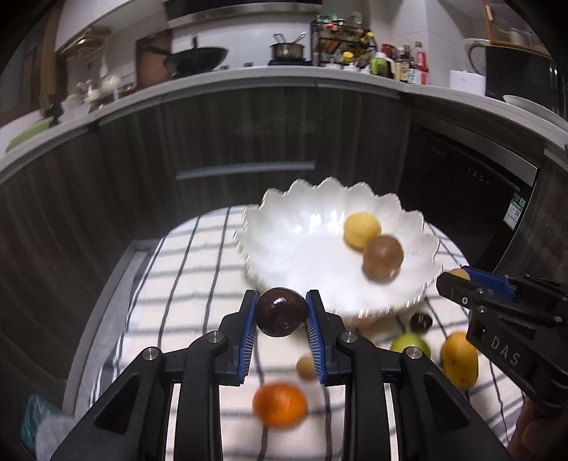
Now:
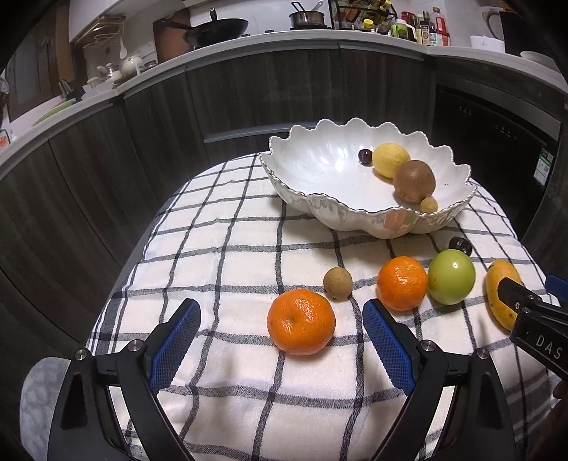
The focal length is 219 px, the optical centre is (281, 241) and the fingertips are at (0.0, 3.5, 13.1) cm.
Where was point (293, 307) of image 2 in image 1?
[274, 400]
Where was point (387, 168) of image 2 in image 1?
[358, 239]
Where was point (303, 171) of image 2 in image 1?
[276, 242]
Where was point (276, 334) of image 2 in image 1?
[259, 414]
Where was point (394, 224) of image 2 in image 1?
[361, 320]
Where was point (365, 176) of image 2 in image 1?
[335, 246]
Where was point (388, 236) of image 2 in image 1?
[356, 326]
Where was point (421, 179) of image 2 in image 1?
[390, 256]
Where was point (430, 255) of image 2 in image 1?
[393, 330]
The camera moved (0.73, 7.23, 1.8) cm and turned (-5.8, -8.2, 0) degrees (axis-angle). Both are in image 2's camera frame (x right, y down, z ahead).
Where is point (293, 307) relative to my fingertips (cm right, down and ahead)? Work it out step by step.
Match in image 1: (274, 400)
Lens distortion: too large to triangulate
Estimated depth: about 13.9 cm
Right of the camera: about 0.8 cm
Down from the camera: about 4.4 cm
Offset = (right, down, depth) - fingertips = (0.8, 4.4, 13.9) - (0.0, 3.5, 13.1) = (0.8, 0.9, 0.8) cm
Between the fingers? maybe
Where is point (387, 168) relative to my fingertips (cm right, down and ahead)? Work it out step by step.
Match in image 1: (358, 239)
Lens distortion: too large to triangulate
Estimated depth: about 27.6 cm
Right of the camera: about 15.3 cm
Down from the camera: about -10.5 cm
Offset = (right, down, depth) - fingertips = (15.3, -10.5, 27.6) - (0.0, 3.5, 13.1) = (15.3, -14.0, 14.5) cm
Between the fingers? no
